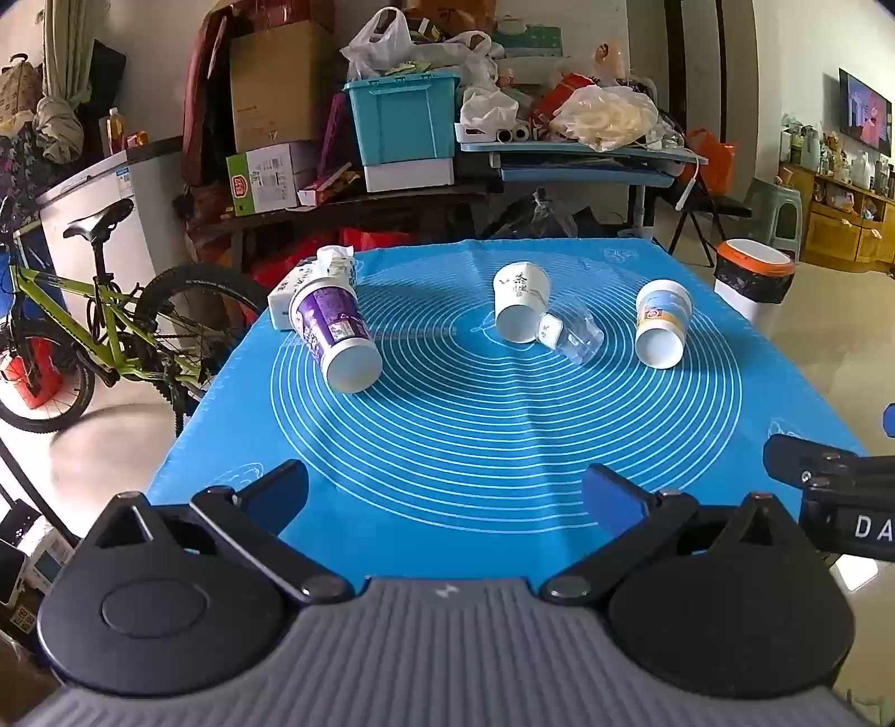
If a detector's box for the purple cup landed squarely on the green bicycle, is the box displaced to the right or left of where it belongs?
left

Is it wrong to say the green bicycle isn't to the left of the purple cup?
yes

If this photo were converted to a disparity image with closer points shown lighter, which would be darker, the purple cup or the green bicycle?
the green bicycle

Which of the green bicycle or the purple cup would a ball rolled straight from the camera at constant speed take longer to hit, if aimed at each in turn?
the green bicycle

